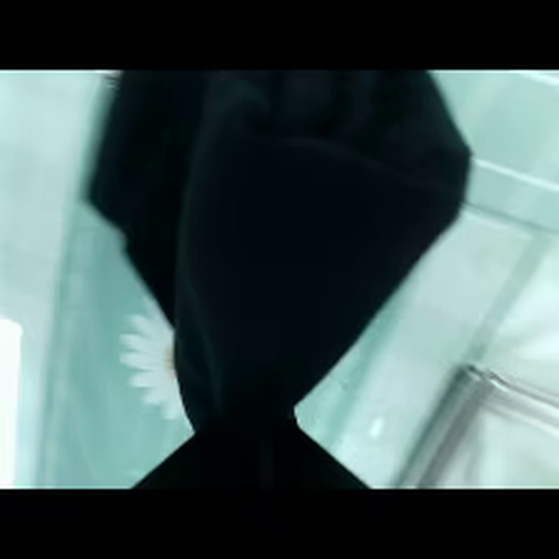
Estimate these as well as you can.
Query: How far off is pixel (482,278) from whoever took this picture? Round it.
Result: Maybe 15 inches.
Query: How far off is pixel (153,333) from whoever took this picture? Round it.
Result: Maybe 19 inches.
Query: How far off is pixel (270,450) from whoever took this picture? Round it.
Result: Maybe 6 inches.
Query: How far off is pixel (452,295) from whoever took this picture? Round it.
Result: Maybe 15 inches.
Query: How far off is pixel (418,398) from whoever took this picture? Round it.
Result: Maybe 17 inches.
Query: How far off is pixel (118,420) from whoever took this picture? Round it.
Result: Maybe 20 inches.
